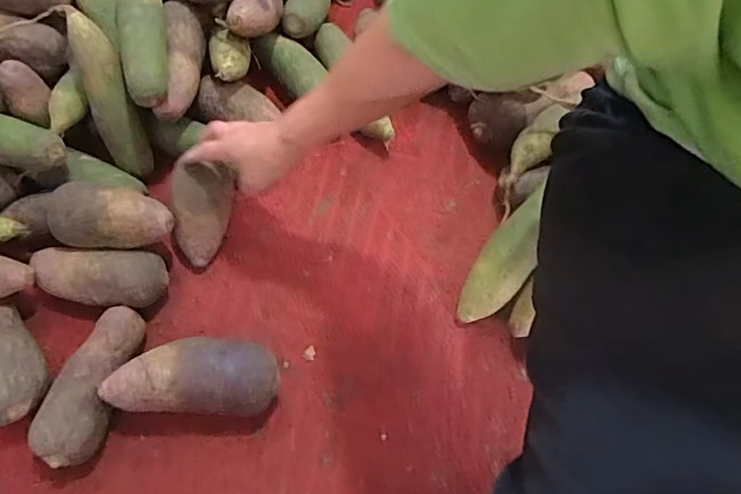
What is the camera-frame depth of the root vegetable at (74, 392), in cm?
54.1
